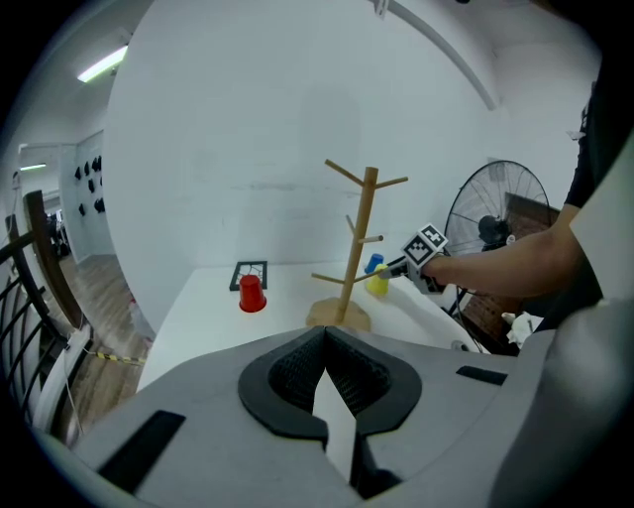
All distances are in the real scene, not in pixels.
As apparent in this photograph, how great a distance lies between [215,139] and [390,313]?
74.1 cm

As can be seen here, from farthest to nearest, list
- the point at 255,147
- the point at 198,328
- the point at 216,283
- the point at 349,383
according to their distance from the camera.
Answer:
the point at 216,283, the point at 255,147, the point at 198,328, the point at 349,383

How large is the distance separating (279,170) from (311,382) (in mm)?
519

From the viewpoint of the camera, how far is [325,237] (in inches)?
23.18

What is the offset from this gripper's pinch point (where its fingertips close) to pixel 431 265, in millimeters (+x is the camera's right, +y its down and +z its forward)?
(242, -27, 182)

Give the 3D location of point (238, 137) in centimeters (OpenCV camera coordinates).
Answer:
(-24.9, -35.5, 35.4)

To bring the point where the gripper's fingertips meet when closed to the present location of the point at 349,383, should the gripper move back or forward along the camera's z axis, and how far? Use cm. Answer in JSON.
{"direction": "back", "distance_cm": 3.4}

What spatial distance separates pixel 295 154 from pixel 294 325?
0.50 meters

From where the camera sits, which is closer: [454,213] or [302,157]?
[302,157]

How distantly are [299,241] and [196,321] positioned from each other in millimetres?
415

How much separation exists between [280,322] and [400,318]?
326 millimetres

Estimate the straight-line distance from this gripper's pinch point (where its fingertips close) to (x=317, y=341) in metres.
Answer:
0.02

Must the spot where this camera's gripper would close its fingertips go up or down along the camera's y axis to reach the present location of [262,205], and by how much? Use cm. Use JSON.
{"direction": "up", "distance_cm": 21.4}

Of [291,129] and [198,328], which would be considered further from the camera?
[291,129]

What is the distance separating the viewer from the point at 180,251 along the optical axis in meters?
0.43

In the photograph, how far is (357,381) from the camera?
0.07 m

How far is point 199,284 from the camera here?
1.313ft

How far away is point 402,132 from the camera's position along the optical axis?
0.48 metres

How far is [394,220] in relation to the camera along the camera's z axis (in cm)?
65.6

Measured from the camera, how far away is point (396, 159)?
0.53m

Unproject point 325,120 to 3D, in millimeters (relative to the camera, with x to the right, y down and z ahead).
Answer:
(17, -444, 402)

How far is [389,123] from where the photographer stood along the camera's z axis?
45.2 cm

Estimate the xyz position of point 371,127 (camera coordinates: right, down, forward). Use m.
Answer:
(0.193, -0.473, 0.446)

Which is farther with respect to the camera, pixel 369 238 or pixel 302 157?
pixel 302 157

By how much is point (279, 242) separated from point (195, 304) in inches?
13.28

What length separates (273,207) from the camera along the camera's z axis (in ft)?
1.59

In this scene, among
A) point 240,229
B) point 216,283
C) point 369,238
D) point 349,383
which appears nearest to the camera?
point 349,383
